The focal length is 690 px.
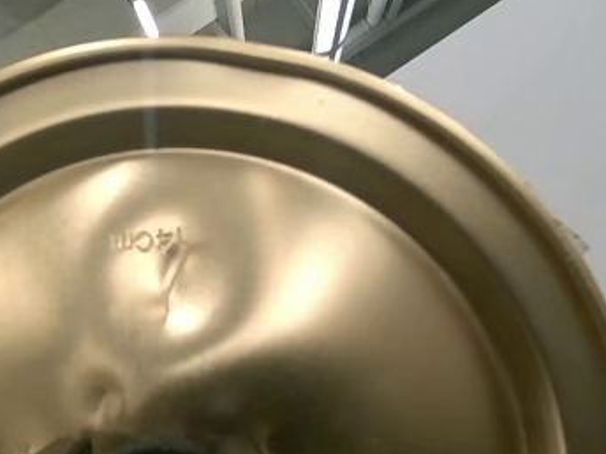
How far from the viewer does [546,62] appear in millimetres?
424

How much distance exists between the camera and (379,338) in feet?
0.45

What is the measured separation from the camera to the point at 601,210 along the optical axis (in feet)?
1.33

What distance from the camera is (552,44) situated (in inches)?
16.77

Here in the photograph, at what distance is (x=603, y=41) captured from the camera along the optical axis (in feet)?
1.40
